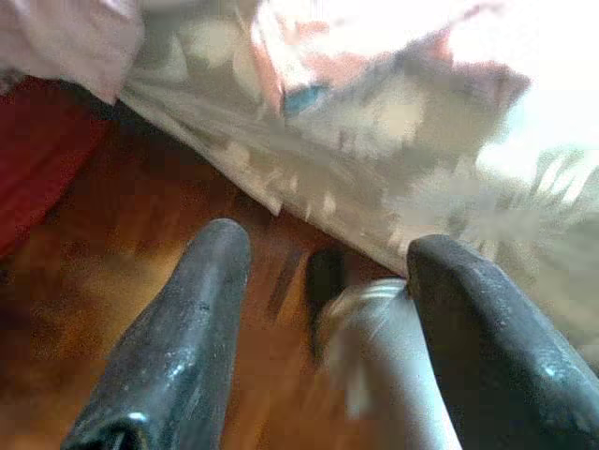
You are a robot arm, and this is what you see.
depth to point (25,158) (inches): 20.6
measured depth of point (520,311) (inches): 2.5
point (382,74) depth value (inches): 9.3
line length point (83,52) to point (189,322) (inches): 9.7
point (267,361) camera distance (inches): 25.2
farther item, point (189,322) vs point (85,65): point (85,65)
